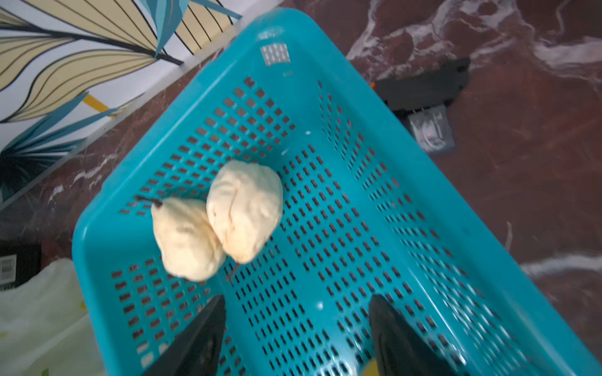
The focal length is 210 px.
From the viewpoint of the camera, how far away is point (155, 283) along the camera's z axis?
0.209 metres

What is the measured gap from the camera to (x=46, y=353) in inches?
9.82

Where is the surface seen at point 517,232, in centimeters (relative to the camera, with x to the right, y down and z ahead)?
(17.6, 3.5, 16.7)

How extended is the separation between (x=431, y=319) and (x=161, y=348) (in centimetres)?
23.7

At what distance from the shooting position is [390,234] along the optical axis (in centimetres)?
19.1

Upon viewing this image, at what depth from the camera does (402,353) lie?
6.8cm

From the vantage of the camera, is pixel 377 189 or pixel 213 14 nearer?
pixel 377 189

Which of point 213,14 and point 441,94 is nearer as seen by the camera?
point 441,94

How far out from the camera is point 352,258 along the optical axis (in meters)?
0.209

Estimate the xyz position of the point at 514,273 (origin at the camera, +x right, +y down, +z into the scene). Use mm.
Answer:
(91, 34, 87)

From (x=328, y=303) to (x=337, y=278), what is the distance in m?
0.026

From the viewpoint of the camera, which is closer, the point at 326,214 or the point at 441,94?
the point at 441,94

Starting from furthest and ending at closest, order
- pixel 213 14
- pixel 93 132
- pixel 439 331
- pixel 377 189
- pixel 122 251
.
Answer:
1. pixel 93 132
2. pixel 213 14
3. pixel 122 251
4. pixel 439 331
5. pixel 377 189

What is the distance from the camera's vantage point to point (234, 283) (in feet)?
0.816

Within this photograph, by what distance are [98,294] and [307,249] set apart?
185 millimetres

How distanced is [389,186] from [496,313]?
7.5 cm

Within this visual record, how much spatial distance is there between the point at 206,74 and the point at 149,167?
0.277ft

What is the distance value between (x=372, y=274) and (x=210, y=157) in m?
0.181

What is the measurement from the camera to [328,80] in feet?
0.402

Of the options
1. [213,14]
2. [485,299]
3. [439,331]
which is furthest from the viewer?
[213,14]

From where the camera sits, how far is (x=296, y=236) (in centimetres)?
22.7

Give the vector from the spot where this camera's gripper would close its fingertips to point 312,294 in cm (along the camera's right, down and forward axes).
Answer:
(1.7, 5.4, 12.2)

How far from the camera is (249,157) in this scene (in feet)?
0.712

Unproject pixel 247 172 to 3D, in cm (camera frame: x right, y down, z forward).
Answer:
(-4.2, -1.0, 18.3)

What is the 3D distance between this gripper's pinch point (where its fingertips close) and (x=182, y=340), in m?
0.046

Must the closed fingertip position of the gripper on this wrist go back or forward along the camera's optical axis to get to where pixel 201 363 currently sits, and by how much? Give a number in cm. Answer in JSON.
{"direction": "back", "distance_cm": 2.1}

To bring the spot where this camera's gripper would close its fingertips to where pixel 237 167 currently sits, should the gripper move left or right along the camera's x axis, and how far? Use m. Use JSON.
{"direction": "left", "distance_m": 0.052}
